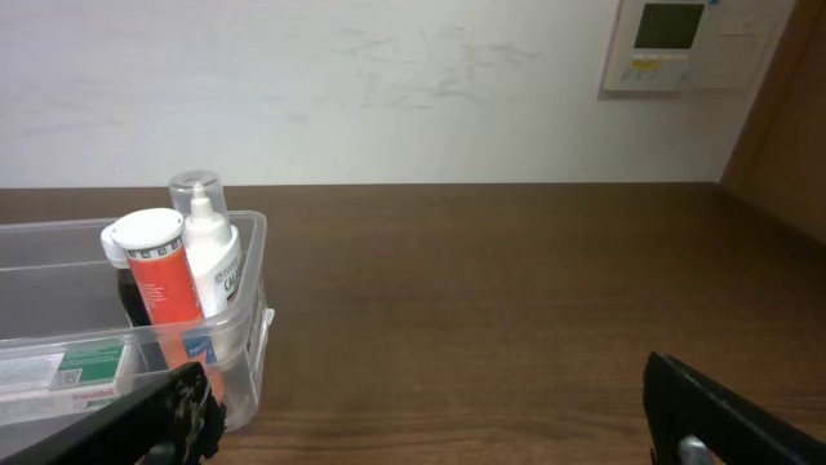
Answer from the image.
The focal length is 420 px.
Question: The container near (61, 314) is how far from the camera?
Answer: 33.0 cm

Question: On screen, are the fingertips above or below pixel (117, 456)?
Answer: Above

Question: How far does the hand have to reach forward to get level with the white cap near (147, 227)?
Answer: 12.6 cm

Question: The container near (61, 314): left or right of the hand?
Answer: Left

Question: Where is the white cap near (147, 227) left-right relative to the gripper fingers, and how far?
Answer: 13.7 cm left

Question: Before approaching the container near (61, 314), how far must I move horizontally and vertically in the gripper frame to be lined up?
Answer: 27.8 cm left and 12.6 cm down

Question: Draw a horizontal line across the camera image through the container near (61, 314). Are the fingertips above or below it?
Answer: Below

